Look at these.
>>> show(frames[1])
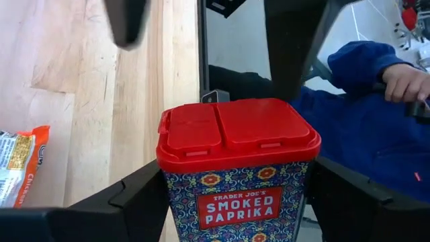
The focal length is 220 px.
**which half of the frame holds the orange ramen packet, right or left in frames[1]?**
left

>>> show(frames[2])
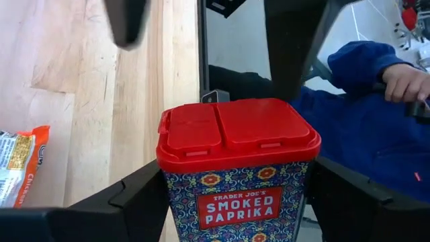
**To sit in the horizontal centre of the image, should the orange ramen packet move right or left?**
right

